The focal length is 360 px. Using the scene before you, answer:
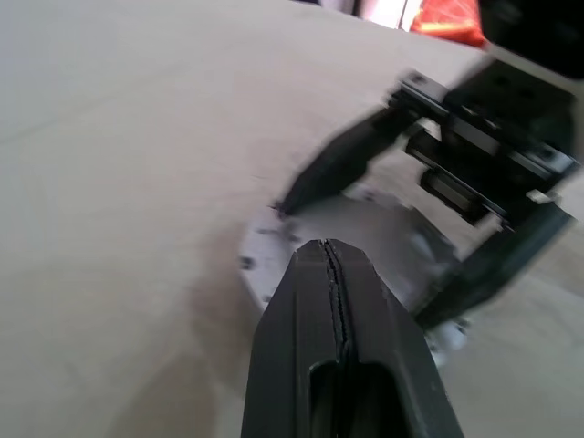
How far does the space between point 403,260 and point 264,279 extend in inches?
2.34

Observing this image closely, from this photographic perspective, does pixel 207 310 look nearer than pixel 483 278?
No

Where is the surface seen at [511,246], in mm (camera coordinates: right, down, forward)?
(75, 9, 123)

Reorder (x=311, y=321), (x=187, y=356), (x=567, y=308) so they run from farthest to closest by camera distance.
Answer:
(x=567, y=308) > (x=187, y=356) > (x=311, y=321)

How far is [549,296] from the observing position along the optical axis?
183 mm

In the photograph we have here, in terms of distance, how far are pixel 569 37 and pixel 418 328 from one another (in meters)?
0.108

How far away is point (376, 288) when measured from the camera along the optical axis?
0.235ft

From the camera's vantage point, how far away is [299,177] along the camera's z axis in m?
0.155

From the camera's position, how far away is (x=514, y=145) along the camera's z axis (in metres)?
0.129

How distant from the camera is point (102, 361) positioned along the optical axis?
0.442ft

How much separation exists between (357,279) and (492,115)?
3.89 inches

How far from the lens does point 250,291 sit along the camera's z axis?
0.133 m

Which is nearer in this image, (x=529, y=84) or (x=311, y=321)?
(x=311, y=321)

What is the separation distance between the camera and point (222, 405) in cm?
12.8

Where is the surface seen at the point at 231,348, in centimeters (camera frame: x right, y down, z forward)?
(-2.4, 5.1, 14.3)

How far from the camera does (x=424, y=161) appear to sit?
0.555 feet

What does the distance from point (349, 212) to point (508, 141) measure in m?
0.068

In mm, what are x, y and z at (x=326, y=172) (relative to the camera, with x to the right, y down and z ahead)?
(14, -21, 155)

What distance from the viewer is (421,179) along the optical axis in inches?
6.86

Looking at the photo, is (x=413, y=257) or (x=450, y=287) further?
(x=413, y=257)

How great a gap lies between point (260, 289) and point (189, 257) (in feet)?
0.189

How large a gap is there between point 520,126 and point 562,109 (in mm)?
16

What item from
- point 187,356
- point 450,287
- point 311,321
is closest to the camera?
point 311,321
